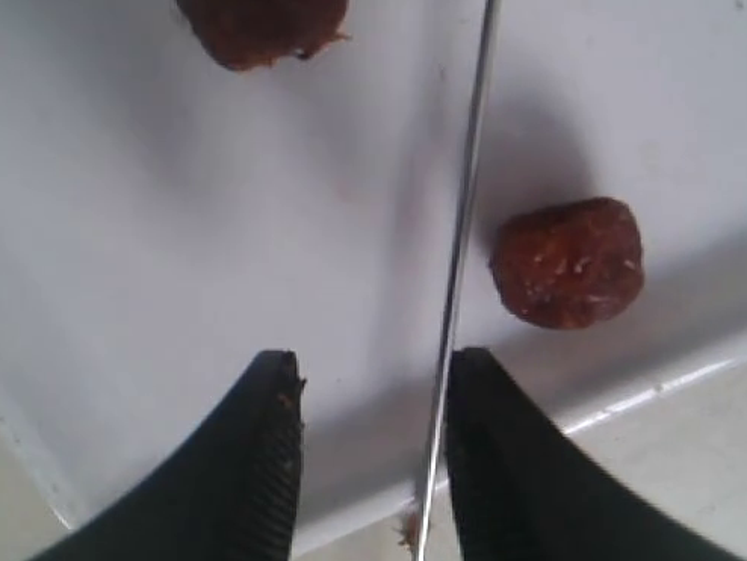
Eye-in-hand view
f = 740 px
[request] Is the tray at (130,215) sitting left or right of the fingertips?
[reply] left
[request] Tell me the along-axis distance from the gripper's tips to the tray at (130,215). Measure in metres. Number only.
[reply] 0.030
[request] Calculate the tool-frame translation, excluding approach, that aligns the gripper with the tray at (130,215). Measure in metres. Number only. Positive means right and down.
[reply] (-0.046, -0.021)
